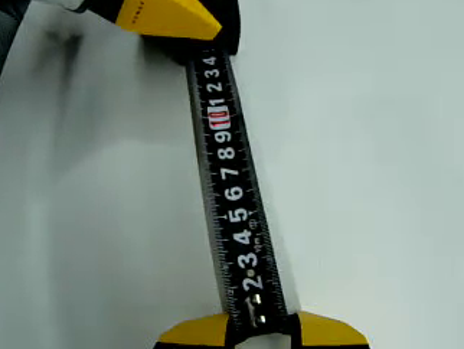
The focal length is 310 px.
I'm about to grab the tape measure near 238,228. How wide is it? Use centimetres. I'd put it at 2.2 centimetres.
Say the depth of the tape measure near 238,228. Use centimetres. About 11.7 centimetres.
